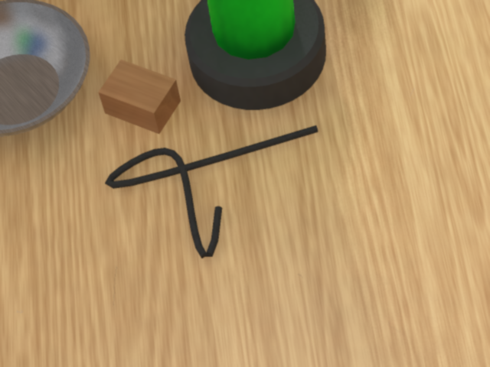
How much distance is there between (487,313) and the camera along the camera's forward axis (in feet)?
2.666

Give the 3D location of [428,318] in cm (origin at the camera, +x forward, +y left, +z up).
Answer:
(81.4, -11.4, -8.4)

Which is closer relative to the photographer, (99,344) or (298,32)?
(99,344)

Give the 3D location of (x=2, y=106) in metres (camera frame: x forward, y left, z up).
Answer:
(0.931, 0.173, 0.055)

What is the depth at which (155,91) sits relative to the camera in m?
0.899

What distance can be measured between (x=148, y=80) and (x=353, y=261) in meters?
0.194

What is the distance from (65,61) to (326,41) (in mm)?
189

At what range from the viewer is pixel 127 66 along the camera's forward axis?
913 mm

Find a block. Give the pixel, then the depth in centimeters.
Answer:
(139, 96), 89.8 centimeters

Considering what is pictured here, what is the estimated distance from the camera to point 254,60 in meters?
0.893

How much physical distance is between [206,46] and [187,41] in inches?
0.59

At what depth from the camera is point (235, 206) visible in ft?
2.862

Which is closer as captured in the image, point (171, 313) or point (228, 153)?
point (171, 313)

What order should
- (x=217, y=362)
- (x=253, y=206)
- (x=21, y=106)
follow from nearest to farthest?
(x=217, y=362), (x=253, y=206), (x=21, y=106)

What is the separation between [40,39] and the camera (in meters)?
0.952

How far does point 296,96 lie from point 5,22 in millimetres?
222

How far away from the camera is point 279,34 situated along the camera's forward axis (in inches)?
34.70

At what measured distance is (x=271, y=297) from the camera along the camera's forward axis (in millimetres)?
833
